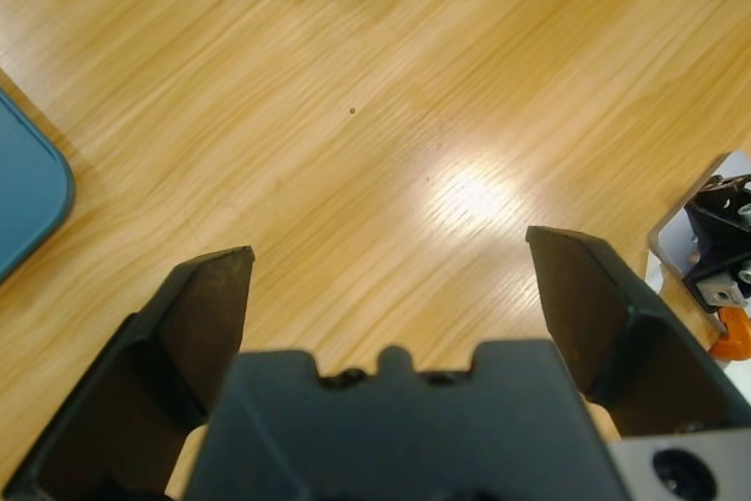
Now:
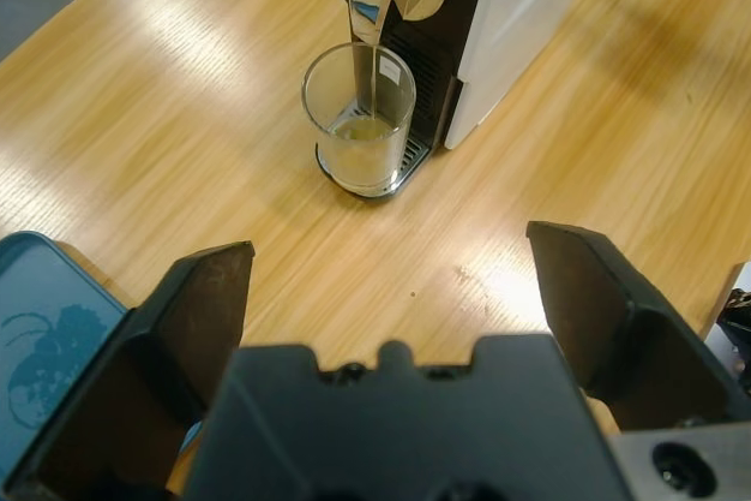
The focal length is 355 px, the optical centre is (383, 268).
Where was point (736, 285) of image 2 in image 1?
[716, 172]
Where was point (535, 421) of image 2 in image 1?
on the gripper
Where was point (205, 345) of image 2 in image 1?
on the gripper
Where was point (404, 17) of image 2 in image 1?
out of view
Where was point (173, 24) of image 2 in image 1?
out of view
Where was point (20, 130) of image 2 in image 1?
out of view
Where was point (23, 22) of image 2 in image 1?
out of view
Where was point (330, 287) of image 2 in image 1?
[249, 84]
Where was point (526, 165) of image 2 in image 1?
out of view
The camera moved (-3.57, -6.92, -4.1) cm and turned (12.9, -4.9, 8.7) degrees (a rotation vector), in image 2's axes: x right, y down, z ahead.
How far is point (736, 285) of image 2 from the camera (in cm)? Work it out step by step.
Match in image 1: (716, 172)
Lens distortion: small
Without the rotation = (716, 172) rotated by (-12.9, 4.9, -8.7) degrees = (744, 197)
Disparity in y = 197 - 285 = -88 px
Pixels from centre = 197 - 268 = -71 px
Depth = (focal length * move down - pixels from centre * move ahead) / disparity = (355 * (-6.92) - (-71) * (-4.1)) / (-88) = (-2456.6 - 291.1) / (-88) = -2747.7 / (-88) = 31.2 cm
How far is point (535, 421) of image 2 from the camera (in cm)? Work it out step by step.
Match in image 1: it moves with the camera, so can't triangulate
Depth by eye ≈ 4.6 cm
